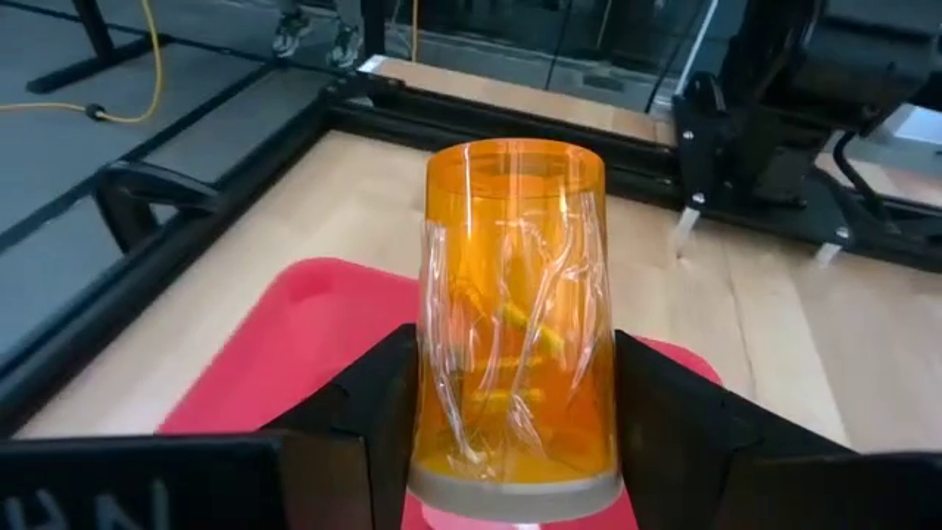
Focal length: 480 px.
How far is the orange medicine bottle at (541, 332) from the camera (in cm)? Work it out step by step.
True size ≈ 3.7 cm
Edge pixels: (420, 332), (611, 332)
Apparent size = 611 - 420 = 191 px
Depth = focal length × true size / apparent size = 480 × 3.7 / 191 = 9.3 cm
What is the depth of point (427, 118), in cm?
41.7
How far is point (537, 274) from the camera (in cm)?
9.0
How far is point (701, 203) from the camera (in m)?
0.347
